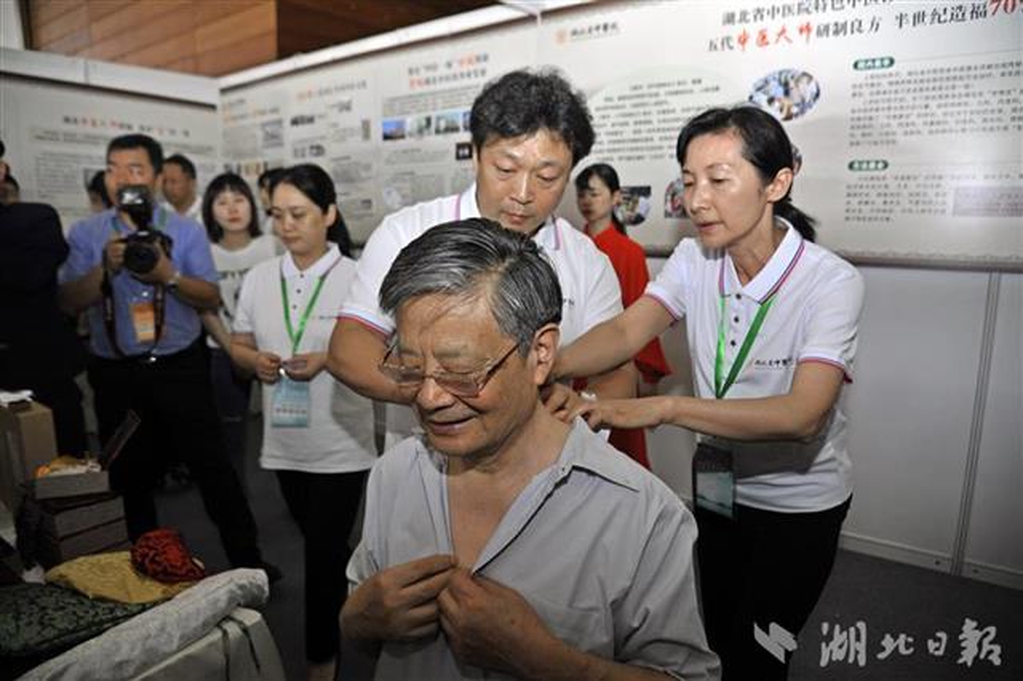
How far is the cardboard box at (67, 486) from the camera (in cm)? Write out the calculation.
Opposite edges: (33, 487), (110, 482)
Actual size: about 15.6 cm
Size in the image = sqrt((110 - 33)^2 + (487 - 482)^2) = 77 px
Focal length: about 670 px
Depth = focal length * actual size / size in the image = 670 * 15.6 / 77 = 135.7 cm
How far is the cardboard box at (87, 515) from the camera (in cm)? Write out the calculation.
Opposite edges: (40, 525), (123, 511)
Actual size: about 16.5 cm
Size in the image = sqrt((123 - 40)^2 + (525 - 511)^2) = 84 px
Depth = focal length * actual size / size in the image = 670 * 16.5 / 84 = 131.6 cm
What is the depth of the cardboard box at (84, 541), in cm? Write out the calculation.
Opposite edges: (44, 555), (126, 532)
Actual size: about 16.6 cm
Size in the image = sqrt((126 - 44)^2 + (555 - 532)^2) = 85 px
Depth = focal length * actual size / size in the image = 670 * 16.6 / 85 = 130.8 cm
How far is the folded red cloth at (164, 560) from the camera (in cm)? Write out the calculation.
Opposite edges: (131, 561), (201, 562)
Actual size: about 12.3 cm
Size in the image = sqrt((201 - 131)^2 + (562 - 561)^2) = 70 px
Depth = focal length * actual size / size in the image = 670 * 12.3 / 70 = 117.7 cm
